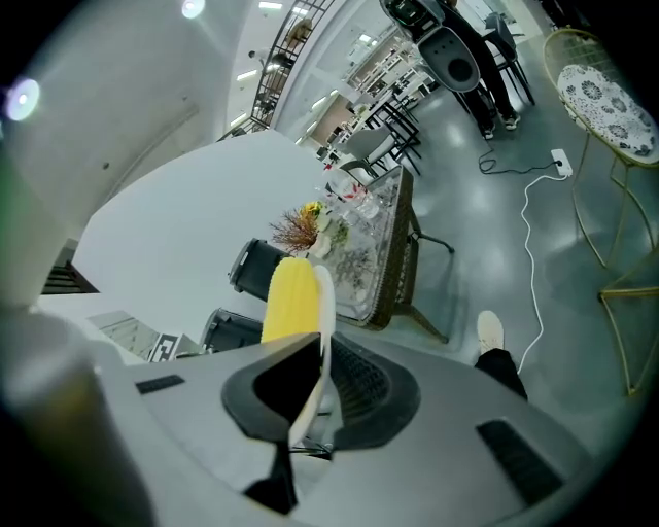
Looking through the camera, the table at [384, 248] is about 0.418 m away.
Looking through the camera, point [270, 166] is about 2.295 m away.
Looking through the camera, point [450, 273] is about 0.780 m away.
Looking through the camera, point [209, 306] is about 1.586 m away.
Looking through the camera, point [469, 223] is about 0.784 m away.
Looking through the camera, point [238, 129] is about 3.635 m away.
